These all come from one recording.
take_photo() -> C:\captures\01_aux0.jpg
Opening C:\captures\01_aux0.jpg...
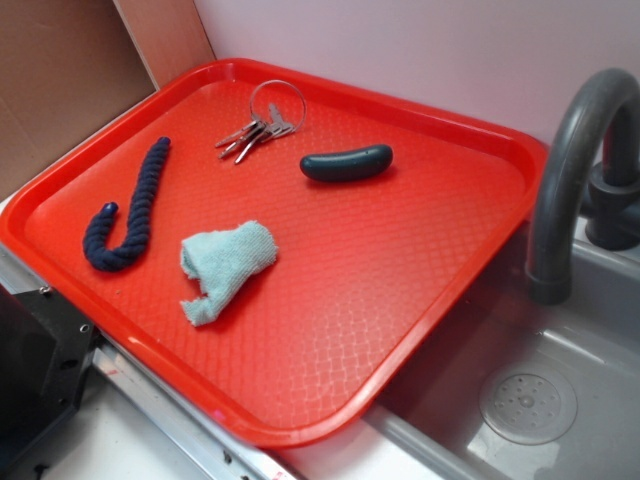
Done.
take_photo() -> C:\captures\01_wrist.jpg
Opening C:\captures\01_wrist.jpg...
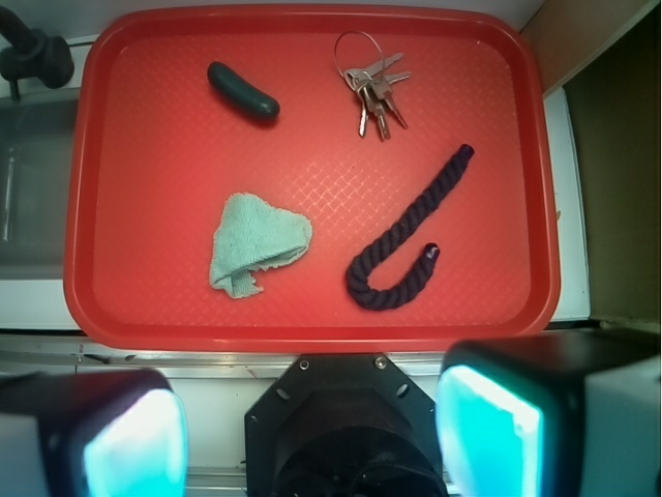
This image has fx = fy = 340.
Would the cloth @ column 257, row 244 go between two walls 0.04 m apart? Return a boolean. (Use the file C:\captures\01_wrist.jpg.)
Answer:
False
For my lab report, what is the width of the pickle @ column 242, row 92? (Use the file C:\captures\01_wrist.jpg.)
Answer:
0.023 m
